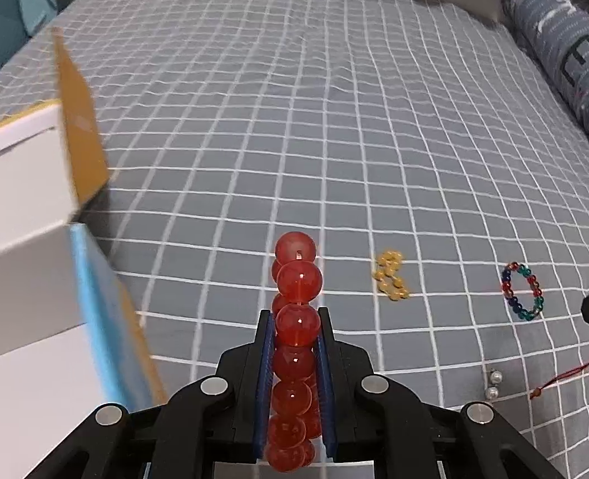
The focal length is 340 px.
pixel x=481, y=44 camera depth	72.3 cm
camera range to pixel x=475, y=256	33.7 cm
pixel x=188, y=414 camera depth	6.4 cm
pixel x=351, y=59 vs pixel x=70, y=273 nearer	Pixel x=70, y=273
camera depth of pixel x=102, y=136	41.6 cm
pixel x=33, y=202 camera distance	17.6 cm
